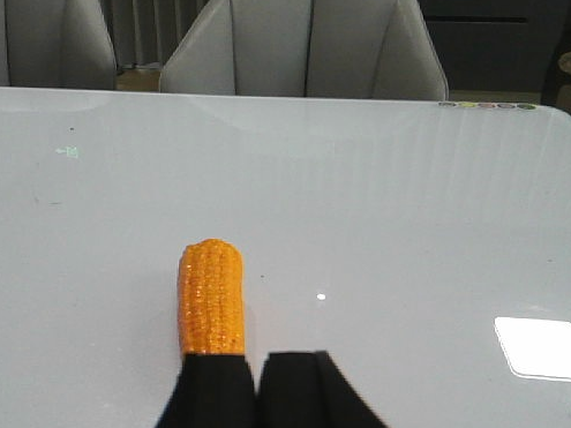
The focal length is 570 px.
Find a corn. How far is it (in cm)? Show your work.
Position in the image: (211, 298)
Endpoints: (178, 297), (243, 297)
Apparent span = 243 − 178 = 65 px
Real span ≈ 4.2 cm
Depth = focal length × real span / apparent span = 570 × 4.2 / 65 = 36.8 cm
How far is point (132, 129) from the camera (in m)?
0.741
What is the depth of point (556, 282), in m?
0.442
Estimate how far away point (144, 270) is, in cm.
45.3
